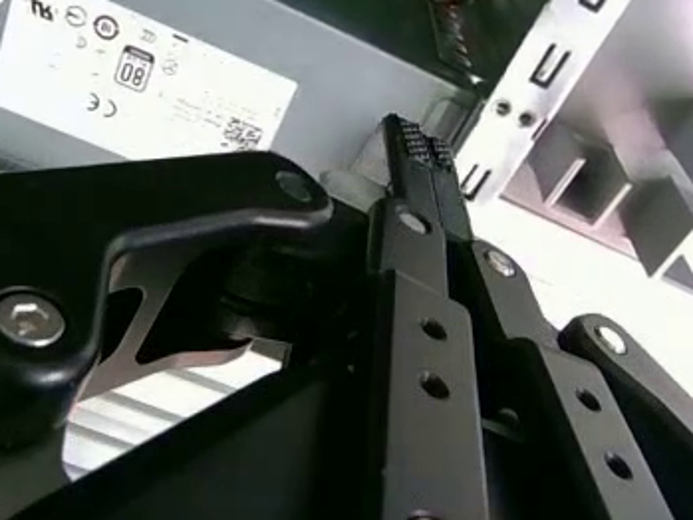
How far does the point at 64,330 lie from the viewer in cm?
7.4

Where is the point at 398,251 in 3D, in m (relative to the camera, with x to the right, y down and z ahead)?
(0.007, -0.001, 0.111)

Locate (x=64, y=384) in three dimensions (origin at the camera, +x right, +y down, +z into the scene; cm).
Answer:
(-2.6, 1.1, 7.2)

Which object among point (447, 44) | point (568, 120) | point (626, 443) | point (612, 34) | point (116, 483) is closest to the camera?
point (116, 483)

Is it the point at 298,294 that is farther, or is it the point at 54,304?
the point at 298,294

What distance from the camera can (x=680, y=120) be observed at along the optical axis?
1.237 ft

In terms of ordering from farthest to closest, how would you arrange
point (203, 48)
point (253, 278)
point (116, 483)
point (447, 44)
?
point (447, 44)
point (203, 48)
point (253, 278)
point (116, 483)

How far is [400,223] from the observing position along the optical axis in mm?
119

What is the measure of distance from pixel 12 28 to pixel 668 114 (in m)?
0.298

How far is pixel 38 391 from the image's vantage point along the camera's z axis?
70 millimetres

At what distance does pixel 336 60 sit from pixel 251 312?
11.5cm

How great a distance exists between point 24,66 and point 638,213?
31.1 cm

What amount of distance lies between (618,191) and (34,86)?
25.4 cm

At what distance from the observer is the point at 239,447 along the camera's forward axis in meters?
0.075

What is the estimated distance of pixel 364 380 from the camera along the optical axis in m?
0.085

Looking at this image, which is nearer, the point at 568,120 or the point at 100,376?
the point at 100,376

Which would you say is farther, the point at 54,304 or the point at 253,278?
the point at 253,278

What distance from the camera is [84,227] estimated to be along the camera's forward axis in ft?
0.288

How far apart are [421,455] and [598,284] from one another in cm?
39.4

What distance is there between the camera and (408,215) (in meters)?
0.125

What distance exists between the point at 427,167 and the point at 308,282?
4.6cm

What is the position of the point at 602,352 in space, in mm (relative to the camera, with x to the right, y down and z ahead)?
(37, 13, 113)

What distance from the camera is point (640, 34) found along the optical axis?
35.4cm
